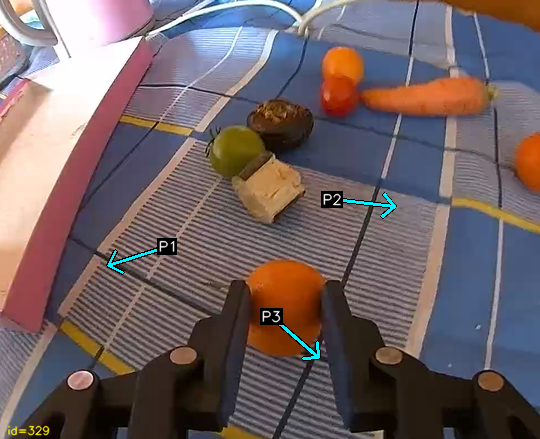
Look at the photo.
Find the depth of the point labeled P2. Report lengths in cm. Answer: 18.5 centimetres
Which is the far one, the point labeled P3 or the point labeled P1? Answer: The point labeled P1
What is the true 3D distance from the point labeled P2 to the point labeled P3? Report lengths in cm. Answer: 9.5 centimetres
